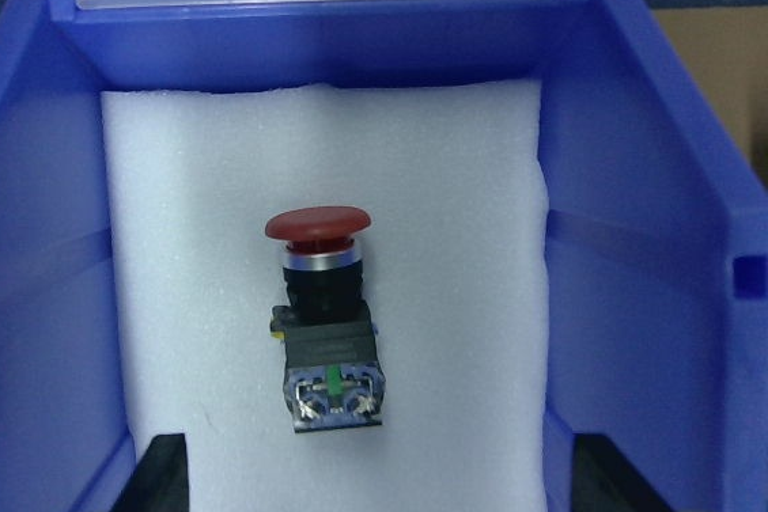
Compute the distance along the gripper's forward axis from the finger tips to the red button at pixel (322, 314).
72 millimetres
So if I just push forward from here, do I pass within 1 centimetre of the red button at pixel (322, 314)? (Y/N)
N
